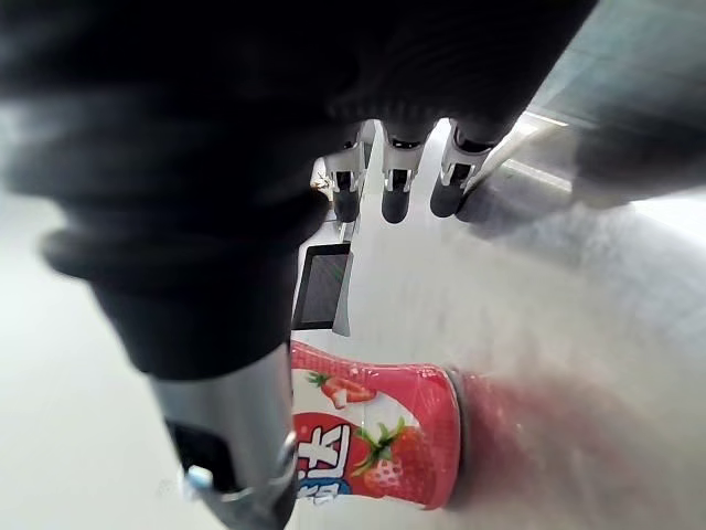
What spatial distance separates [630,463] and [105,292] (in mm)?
126

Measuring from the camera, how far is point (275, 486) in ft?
0.270

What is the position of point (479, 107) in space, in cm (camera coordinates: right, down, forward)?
(2.9, -3.7, 7.3)

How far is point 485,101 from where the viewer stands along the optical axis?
7.1 centimetres

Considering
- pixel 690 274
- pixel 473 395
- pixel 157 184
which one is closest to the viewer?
pixel 157 184

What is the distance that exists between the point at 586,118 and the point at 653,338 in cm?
6.9

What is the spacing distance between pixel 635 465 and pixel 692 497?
13 millimetres

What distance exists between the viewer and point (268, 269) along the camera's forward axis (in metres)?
0.062

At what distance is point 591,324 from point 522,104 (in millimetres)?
68

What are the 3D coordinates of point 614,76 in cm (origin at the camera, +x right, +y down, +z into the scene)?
(7.8, -5.8, 9.6)

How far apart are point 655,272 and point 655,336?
0.053 ft

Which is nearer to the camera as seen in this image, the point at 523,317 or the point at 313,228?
the point at 313,228

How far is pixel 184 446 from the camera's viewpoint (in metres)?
0.073

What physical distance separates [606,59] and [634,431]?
0.105m

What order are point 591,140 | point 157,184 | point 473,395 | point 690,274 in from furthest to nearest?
point 473,395
point 591,140
point 690,274
point 157,184

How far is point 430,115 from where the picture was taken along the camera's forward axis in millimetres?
73

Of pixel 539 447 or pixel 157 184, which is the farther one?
pixel 539 447

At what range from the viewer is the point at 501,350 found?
0.458ft

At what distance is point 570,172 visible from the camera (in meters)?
0.112

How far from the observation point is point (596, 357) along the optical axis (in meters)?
0.098

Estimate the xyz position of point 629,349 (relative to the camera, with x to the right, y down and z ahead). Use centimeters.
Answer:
(7.6, 1.9, 8.9)

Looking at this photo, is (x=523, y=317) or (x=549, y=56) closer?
(x=549, y=56)

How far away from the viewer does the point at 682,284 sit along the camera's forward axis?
79mm
